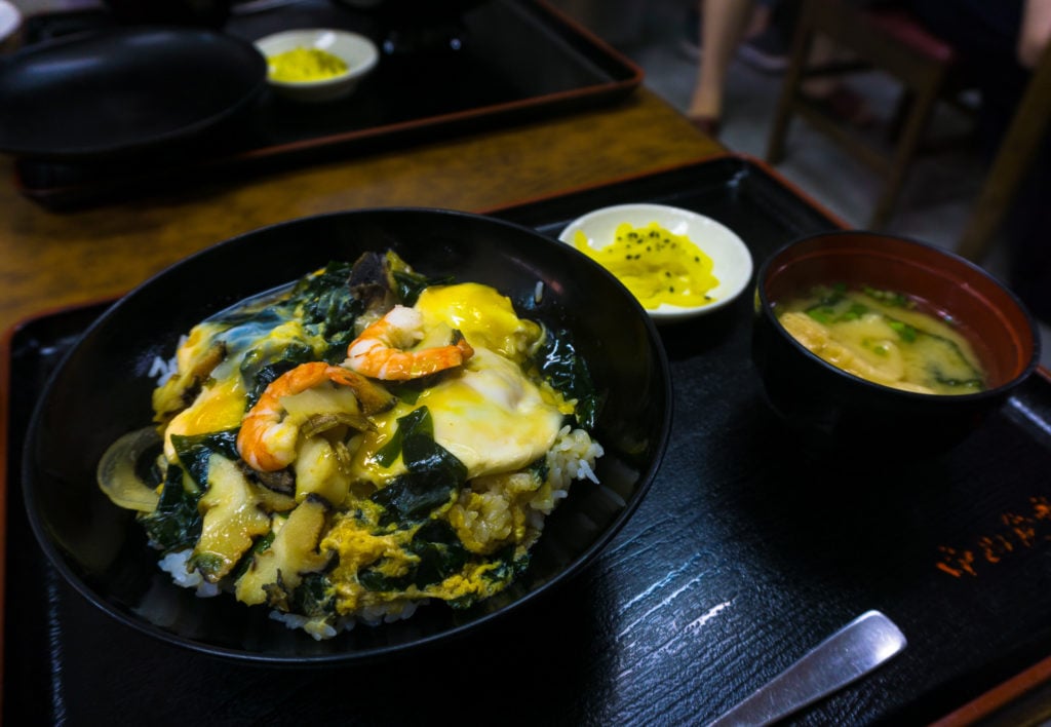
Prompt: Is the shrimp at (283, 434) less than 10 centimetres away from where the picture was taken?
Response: no

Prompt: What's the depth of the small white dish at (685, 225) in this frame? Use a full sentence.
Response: From the viewpoint of this photo, the small white dish at (685, 225) is 42.8 centimetres away.

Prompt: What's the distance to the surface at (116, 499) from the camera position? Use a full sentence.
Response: The camera sees the surface at (116, 499) at a depth of 29.0 centimetres.

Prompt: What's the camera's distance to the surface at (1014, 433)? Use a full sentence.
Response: The estimated depth of the surface at (1014, 433) from the camera is 34.5 centimetres.

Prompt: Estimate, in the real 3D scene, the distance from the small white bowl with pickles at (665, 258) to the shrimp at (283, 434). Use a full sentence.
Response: The small white bowl with pickles at (665, 258) and the shrimp at (283, 434) sit about 21.2 centimetres from each other.

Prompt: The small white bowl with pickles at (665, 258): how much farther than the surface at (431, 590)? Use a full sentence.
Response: Along the depth axis, the small white bowl with pickles at (665, 258) lies beyond the surface at (431, 590) by 14.3 centimetres.

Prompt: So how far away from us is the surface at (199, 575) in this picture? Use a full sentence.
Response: Relative to the camera, the surface at (199, 575) sits at a depth of 26.7 centimetres.

